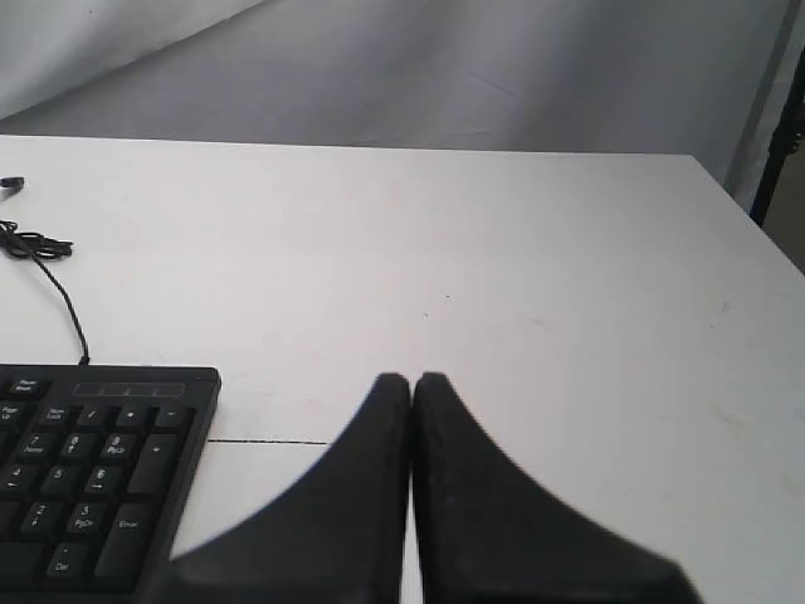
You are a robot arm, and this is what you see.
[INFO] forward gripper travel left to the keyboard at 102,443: 0.154 metres.
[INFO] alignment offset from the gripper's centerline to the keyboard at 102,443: 0.143 metres to the left, 0.106 metres down.
